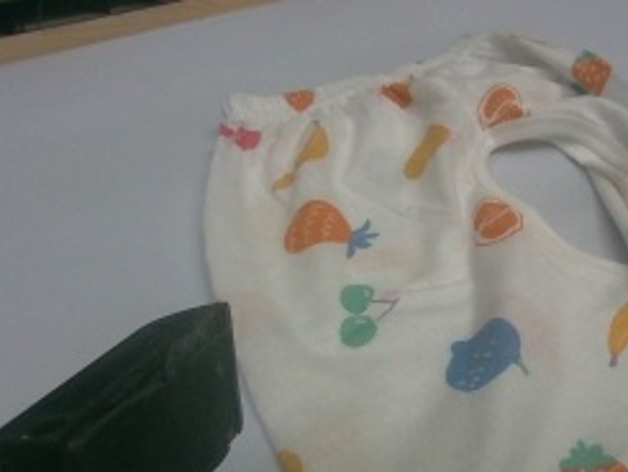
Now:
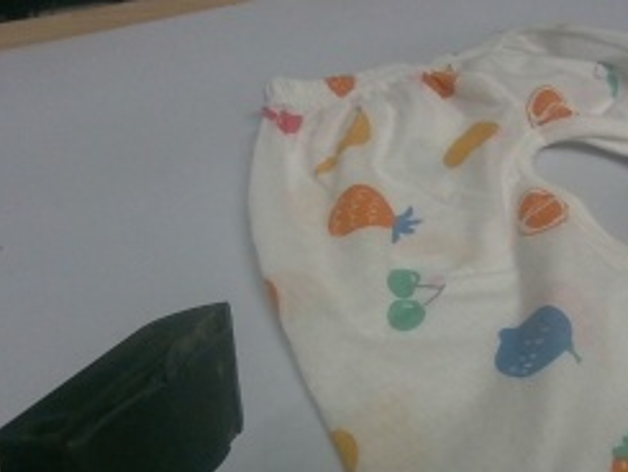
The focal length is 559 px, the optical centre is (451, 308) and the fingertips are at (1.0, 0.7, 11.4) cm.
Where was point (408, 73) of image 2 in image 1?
[368, 86]
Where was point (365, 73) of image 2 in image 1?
[324, 87]
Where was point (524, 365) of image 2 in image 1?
[472, 379]
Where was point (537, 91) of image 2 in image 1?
[489, 92]
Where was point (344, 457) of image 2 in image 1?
out of view
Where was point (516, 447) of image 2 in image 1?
[461, 463]
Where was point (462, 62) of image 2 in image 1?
[424, 72]
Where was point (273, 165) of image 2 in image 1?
[230, 183]
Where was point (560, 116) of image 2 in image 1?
[510, 117]
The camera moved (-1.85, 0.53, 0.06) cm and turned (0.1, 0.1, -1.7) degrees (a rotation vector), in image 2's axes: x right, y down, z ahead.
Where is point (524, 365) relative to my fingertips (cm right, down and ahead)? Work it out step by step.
In image 1: (472, 379)
Lens distortion: small
With the camera's turn undone = (472, 379) rotated by (-0.1, -0.1, 1.7) degrees = (469, 381)
Parallax in x = 469 - 524 = -55 px
Pixels from centre = 469 - 451 = 18 px
Depth = (focal length * move right - pixels from centre * move ahead) / parallax = (559 * (-1.85) - 18 * 0.06) / (-55) = (-1034.15 - 1.08) / (-55) = -1035.23 / (-55) = 18.8 cm
Right of the camera = (x - centre x) * depth / focal length = (524 - 451) * 18.8 / 559 = 2.5 cm
Down from the camera = (y - centre y) * depth / focal length = (365 - 308) * 18.8 / 559 = 1.9 cm
From the fingertips = (right, down, depth) - fingertips = (2.5, 1.9, 18.8) - (1.0, 0.7, 11.4) = (1.5, 1.2, 7.4) cm
If I closed now, would that point be between the fingertips? no
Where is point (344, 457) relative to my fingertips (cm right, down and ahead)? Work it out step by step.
In image 1: out of view, so can't triangulate
Depth: about 16.5 cm
Right of the camera = (x - centre x) * depth / focal length = (344 - 451) * 16.5 / 559 = -3.2 cm
Down from the camera = (y - centre y) * depth / focal length = (457 - 308) * 16.5 / 559 = 4.4 cm
From the fingertips = (right, down, depth) - fingertips = (-3.2, 4.4, 16.5) - (1.0, 0.7, 11.4) = (-4.2, 3.7, 5.1) cm
If I closed now, would that point be between the fingertips? no
